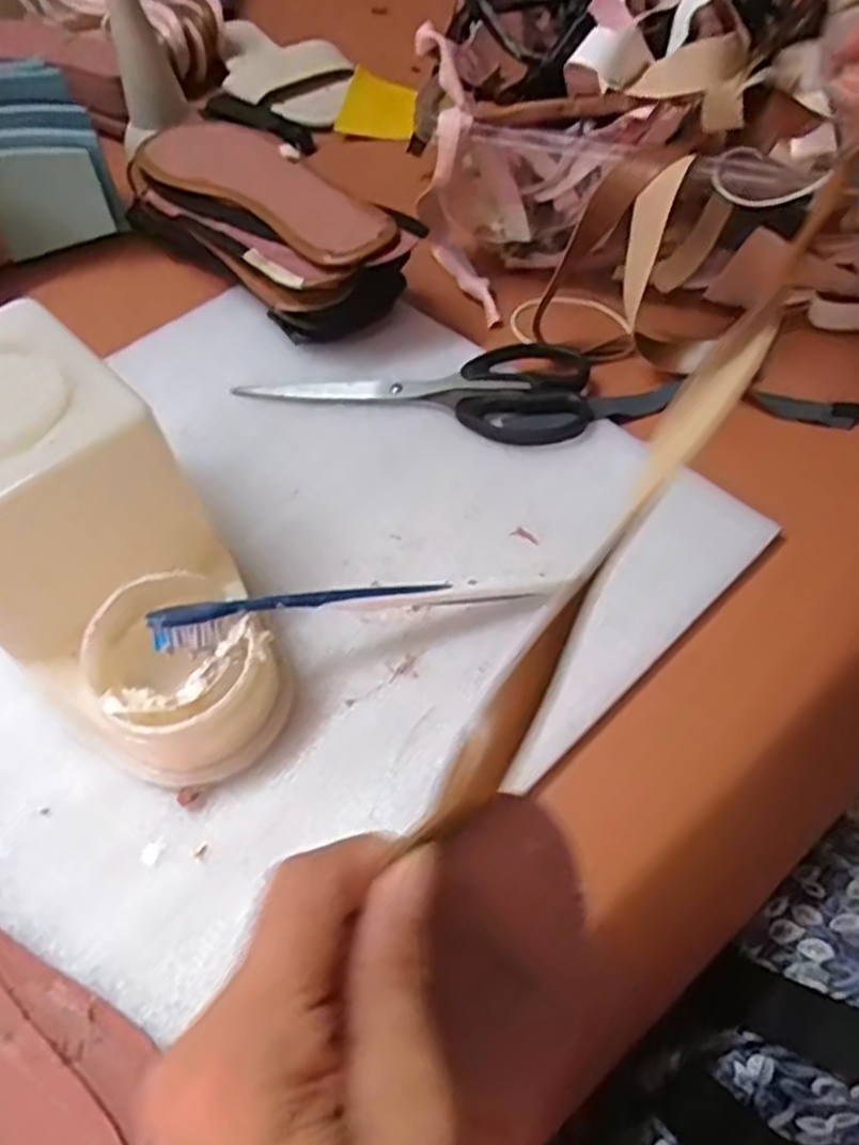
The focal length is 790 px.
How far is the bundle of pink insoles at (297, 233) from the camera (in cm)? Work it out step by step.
Edge pixels: (125, 137), (399, 298)
Physical size across the view ≈ 20.5 cm
Size in the image = sqrt((399 - 125)^2 + (298 - 137)^2) = 318 px
Depth = focal length * physical size / size in the image = 790 * 20.5 / 318 = 50.9 cm
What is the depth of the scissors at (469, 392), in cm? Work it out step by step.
Edge pixels: (233, 390), (585, 390)
Physical size across the view ≈ 20.4 cm
Size in the image = 585 - 233 = 352 px
Depth = focal length * physical size / size in the image = 790 * 20.4 / 352 = 45.8 cm
